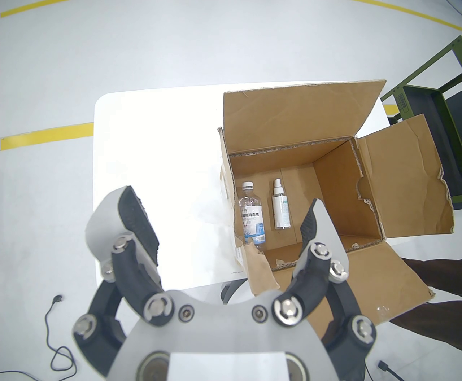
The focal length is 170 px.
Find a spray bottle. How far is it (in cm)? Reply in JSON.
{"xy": [280, 210], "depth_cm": 45.6}
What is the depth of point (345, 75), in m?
1.395
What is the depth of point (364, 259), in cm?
31.4
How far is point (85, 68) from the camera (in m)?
1.210
